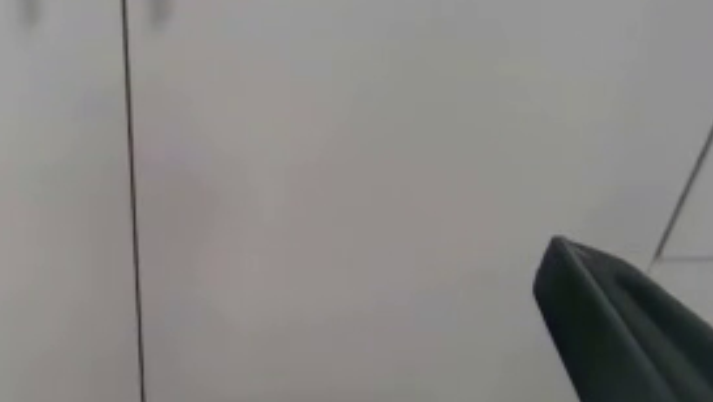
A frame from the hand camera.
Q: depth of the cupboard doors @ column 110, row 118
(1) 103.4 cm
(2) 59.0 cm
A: (2)
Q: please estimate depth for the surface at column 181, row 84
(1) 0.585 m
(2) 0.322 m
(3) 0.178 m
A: (1)
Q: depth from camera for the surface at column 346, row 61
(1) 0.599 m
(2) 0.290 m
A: (1)
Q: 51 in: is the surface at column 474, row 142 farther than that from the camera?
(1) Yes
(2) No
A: (2)
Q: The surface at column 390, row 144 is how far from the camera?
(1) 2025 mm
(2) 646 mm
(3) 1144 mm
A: (2)
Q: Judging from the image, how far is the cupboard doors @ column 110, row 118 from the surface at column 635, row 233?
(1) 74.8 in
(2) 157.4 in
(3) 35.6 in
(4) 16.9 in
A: (4)
